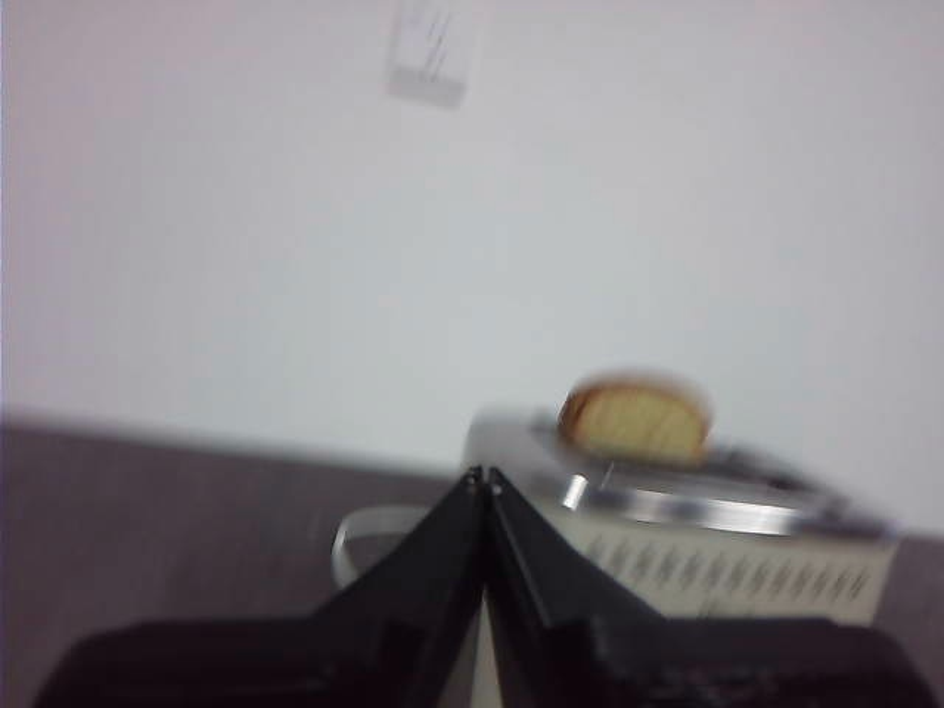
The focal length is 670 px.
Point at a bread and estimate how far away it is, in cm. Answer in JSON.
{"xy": [643, 416], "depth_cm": 44.0}
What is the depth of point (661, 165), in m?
0.837
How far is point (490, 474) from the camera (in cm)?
13.0
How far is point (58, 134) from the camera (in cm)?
69.7
